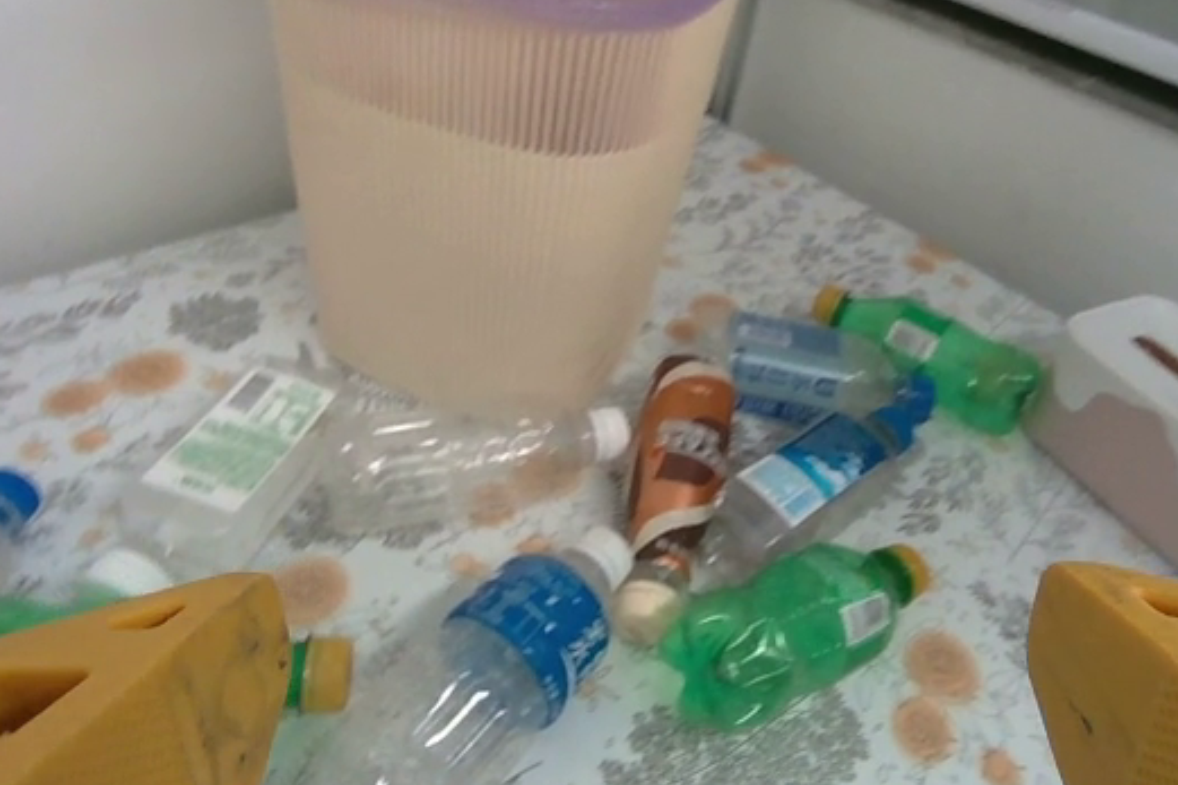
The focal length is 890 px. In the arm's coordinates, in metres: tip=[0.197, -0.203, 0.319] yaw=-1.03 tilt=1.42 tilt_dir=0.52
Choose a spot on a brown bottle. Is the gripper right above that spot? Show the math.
Brown bottle: pixel (677, 458)
Spot straight below the gripper: below the picture
Gap right in the picture: about 0.052 m
Gap up in the picture: about 0.284 m
Picture right, in the arm's axes = (cos(yaw), sin(yaw)) = (cos(-1.03), sin(-1.03)) = (0.515, -0.857)
Picture up, in the arm's axes = (-sin(yaw), cos(yaw)) = (0.857, 0.515)
Move = gap right * picture right + gap up * picture up = 0.052 * (0.515, -0.857) + 0.284 * (0.857, 0.515) = (0.270, 0.102) m
Target = tip + move = (0.197, -0.203) + (0.270, 0.102) = (0.467, -0.101) m
Distance to move = sqrt(0.270^2 + 0.102^2) = 0.289 m
Lined up (within 0.02 m)? 0.289 >= 0.02, so no
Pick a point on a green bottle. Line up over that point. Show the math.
Green bottle: pixel (787, 625)
Spot straight below the gripper: below the picture
Gap right in the picture: about 0.097 m
Gap up in the picture: about 0.183 m
Picture right, in the arm's axes = (cos(yaw), sin(yaw)) = (cos(-1.03), sin(-1.03)) = (0.515, -0.857)
Picture up, in the arm's axes = (-sin(yaw), cos(yaw)) = (0.857, 0.515)
Move = gap right * picture right + gap up * picture up = 0.097 * (0.515, -0.857) + 0.183 * (0.857, 0.515) = (0.207, 0.011) m
Target = tip + move = (0.197, -0.203) + (0.207, 0.011) = (0.404, -0.192) m
Distance to move = sqrt(0.207^2 + 0.011^2) = 0.207 m
Lined up to begin with (within 0.02 m)? 0.207 >= 0.02, so no
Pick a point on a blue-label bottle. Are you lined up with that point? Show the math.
Blue-label bottle: pixel (518, 641)
Spot straight below the gripper: below the picture
Gap right in the picture: about -0.019 m
Gap up in the picture: about 0.162 m
Picture right, in the arm's axes = (cos(yaw), sin(yaw)) = (cos(-1.03), sin(-1.03)) = (0.515, -0.857)
Picture up, in the arm's axes = (-sin(yaw), cos(yaw)) = (0.857, 0.515)
Move = gap right * picture right + gap up * picture up = -0.019 * (0.515, -0.857) + 0.162 * (0.857, 0.515) = (0.129, 0.100) m
Target = tip + move = (0.197, -0.203) + (0.129, 0.100) = (0.326, -0.103) m
Distance to move = sqrt(0.129^2 + 0.100^2) = 0.163 m
Lined up (within 0.02 m)? 0.163 >= 0.02, so no
